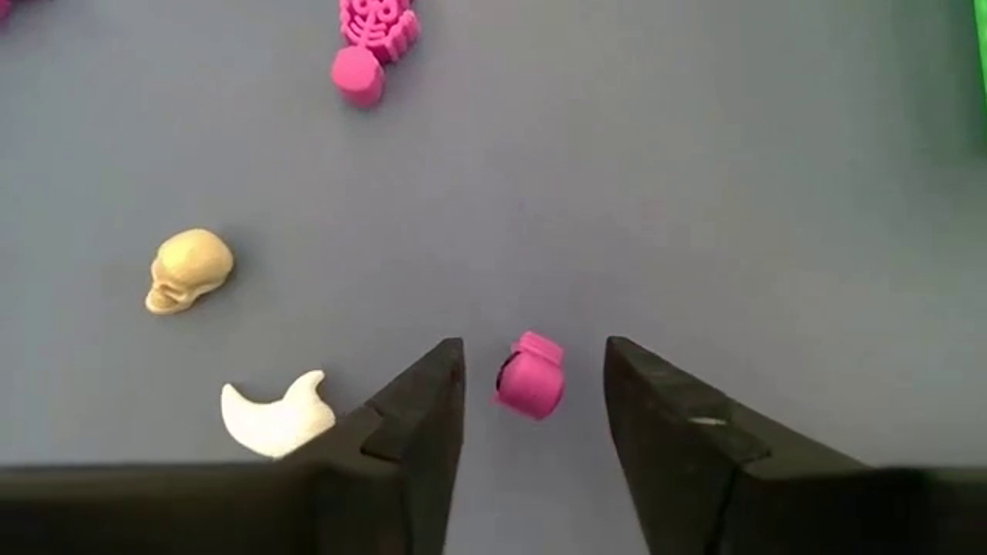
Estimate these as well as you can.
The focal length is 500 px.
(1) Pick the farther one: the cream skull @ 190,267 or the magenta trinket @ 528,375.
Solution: The cream skull
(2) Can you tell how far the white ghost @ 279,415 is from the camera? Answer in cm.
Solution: Around 12.4 cm
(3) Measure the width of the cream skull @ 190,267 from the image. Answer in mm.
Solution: Around 15 mm
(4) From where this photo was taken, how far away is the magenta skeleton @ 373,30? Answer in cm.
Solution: Around 12.1 cm
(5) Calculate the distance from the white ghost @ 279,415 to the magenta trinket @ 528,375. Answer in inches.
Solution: Around 2.7 in
